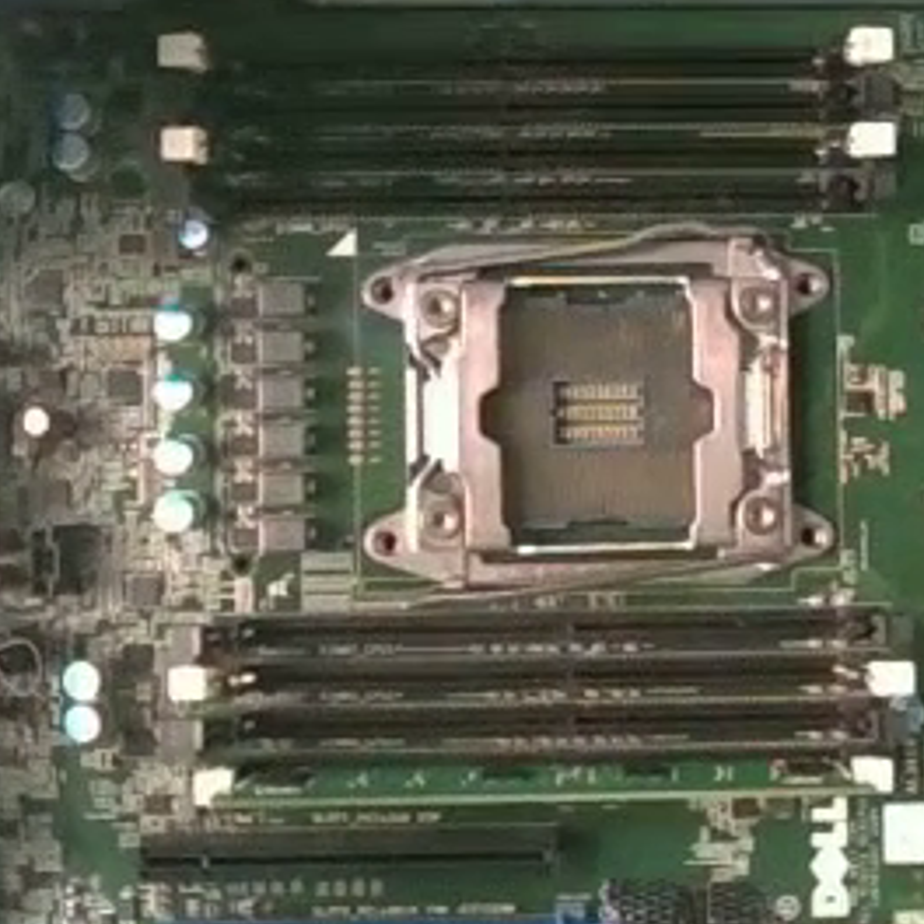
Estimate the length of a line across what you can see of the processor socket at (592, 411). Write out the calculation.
True span ≈ 8.4 cm
Edges: (409, 414), (790, 409)
Apparent span = √((790 − 409)² + (414 − 409)²) = 381 px
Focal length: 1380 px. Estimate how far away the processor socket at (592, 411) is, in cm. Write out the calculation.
Depth = focal length × true span ÷ apparent span = 1380 × 8.4 ÷ 381 = 30.4 cm
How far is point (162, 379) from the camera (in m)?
0.30
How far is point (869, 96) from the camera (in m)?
0.30
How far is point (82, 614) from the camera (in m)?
0.31
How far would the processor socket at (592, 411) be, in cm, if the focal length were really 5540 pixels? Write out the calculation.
Depth = focal length × true span ÷ apparent span = 5540 × 8.4 ÷ 381 = 122.1 cm
